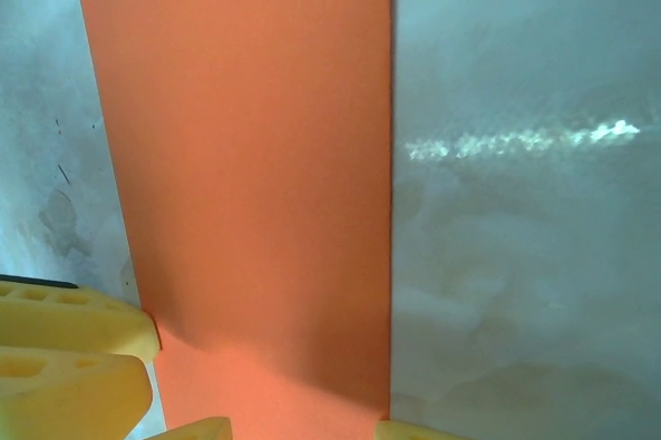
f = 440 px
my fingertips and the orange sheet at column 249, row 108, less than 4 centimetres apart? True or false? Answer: false
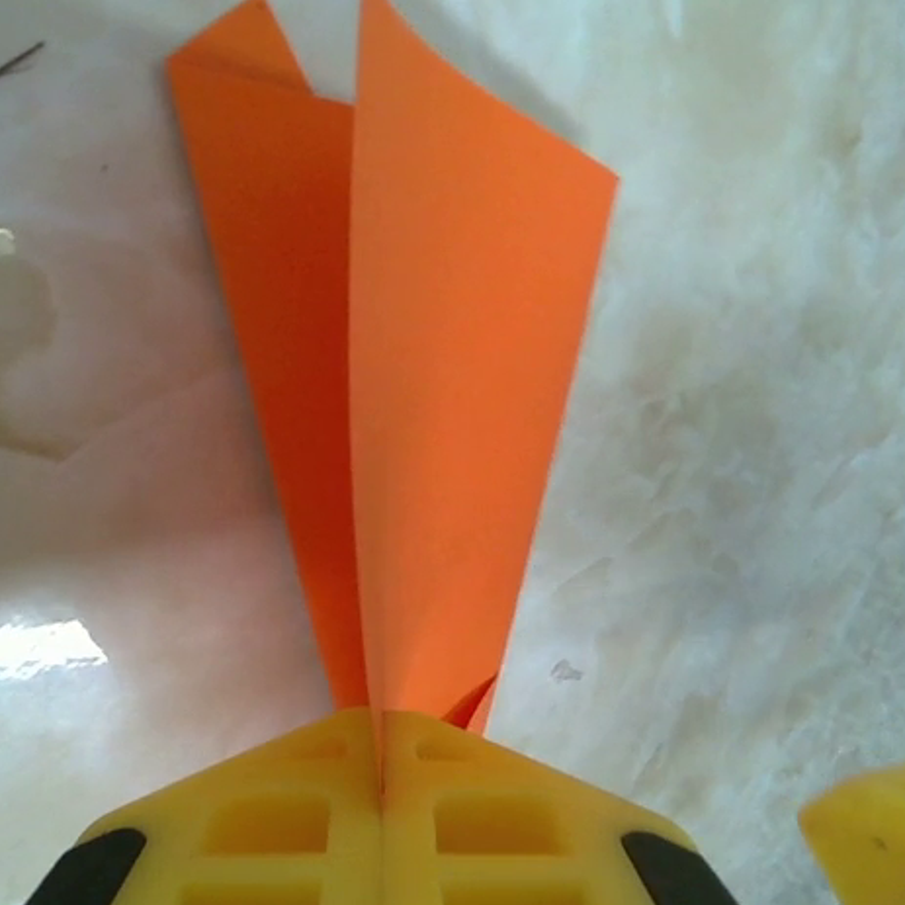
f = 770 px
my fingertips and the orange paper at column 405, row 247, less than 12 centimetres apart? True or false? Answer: true
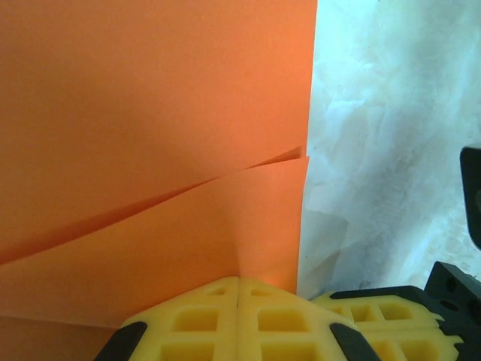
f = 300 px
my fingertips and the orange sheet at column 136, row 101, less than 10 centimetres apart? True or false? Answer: true
